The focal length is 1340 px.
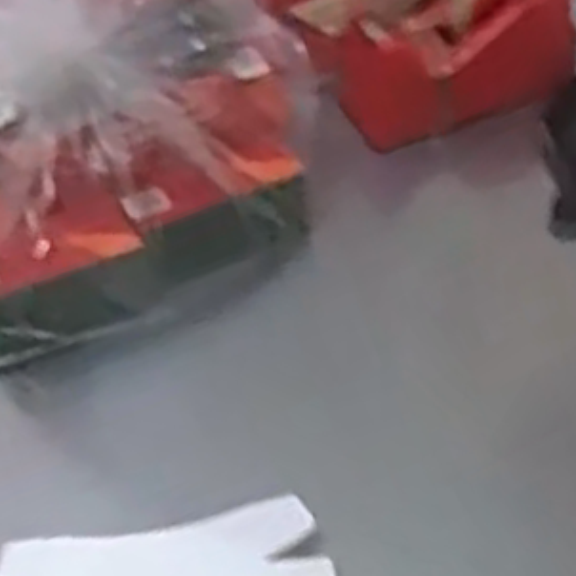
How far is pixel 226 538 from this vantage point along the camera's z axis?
0.710 m

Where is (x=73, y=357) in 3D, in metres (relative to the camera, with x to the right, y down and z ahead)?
(-0.129, 0.043, 0.823)

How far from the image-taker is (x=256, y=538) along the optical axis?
0.708 meters

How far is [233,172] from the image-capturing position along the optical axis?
0.833m

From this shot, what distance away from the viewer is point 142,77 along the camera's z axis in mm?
787

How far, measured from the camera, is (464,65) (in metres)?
0.897

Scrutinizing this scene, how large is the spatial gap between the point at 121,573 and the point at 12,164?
24.1 cm

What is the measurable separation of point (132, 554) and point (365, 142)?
355 millimetres

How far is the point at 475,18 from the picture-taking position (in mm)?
881

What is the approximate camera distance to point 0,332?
79.5 cm

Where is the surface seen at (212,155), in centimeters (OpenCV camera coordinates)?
(-4.4, -7.9, 82.3)

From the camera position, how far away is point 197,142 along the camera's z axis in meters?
0.816

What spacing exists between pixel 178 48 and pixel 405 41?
16.1 cm

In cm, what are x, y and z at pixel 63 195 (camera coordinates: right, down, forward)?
(-12.8, -5.2, 79.6)

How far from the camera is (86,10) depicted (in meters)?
0.729

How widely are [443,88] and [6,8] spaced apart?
0.311 metres

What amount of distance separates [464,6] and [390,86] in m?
0.070

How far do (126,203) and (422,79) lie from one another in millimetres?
220
